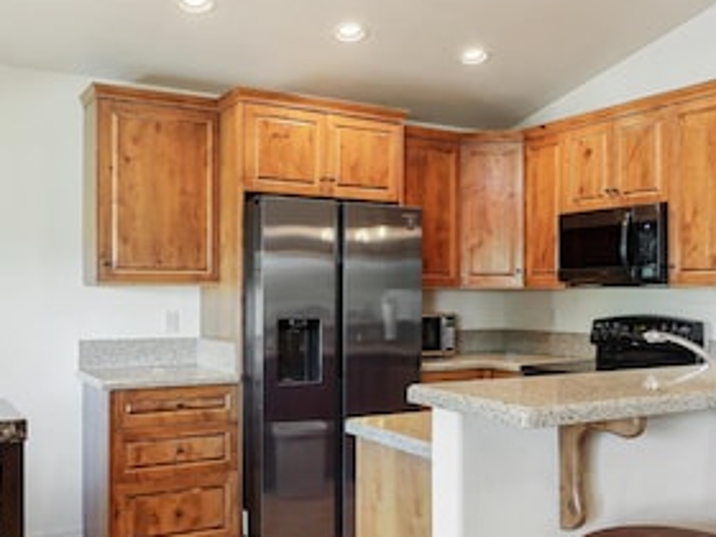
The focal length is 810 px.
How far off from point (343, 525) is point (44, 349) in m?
1.83

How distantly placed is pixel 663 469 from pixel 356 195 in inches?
106

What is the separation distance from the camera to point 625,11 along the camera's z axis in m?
4.20

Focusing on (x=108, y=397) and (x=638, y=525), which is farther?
(x=108, y=397)

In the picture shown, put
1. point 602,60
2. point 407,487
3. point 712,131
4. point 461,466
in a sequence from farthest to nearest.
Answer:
point 602,60 > point 712,131 > point 407,487 > point 461,466

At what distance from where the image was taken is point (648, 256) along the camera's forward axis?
4.08 m

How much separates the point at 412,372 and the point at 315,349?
0.60 m

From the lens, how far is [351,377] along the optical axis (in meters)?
4.27

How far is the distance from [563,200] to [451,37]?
1185mm

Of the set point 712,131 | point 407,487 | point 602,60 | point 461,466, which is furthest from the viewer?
point 602,60

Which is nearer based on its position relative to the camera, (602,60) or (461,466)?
(461,466)

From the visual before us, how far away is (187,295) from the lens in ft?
15.5

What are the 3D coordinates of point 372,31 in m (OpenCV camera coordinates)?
(0.08, -1.22, 4.21)

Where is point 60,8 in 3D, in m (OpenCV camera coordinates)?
(-1.34, -1.17, 3.81)

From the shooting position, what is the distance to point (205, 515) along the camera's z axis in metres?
4.12

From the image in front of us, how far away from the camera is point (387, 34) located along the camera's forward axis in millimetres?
4238

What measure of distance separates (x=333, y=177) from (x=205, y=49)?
0.92 meters

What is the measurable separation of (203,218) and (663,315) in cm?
266

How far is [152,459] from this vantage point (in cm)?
401

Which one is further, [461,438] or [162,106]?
[162,106]

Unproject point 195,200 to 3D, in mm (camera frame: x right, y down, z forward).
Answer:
(-855, -359, 4416)

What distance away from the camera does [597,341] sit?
15.8 ft

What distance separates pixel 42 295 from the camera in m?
4.40
